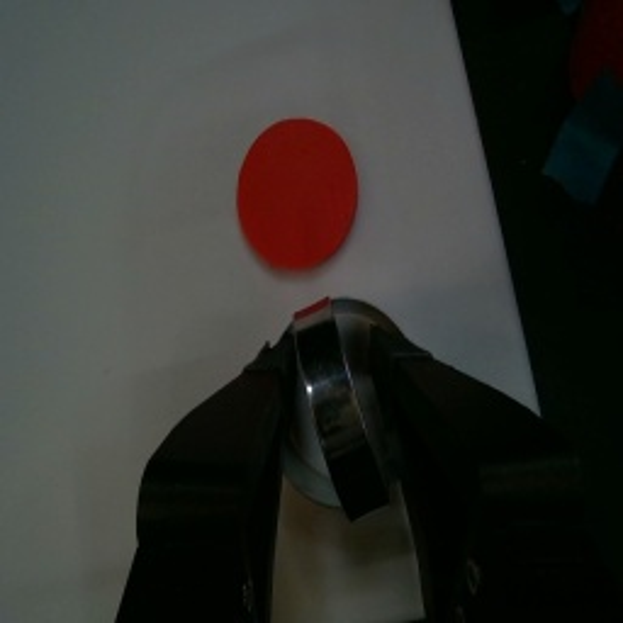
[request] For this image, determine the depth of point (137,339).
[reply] around 0.158 meters
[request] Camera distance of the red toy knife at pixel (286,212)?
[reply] no red toy knife in view
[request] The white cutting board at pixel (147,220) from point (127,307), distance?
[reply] around 0.029 meters
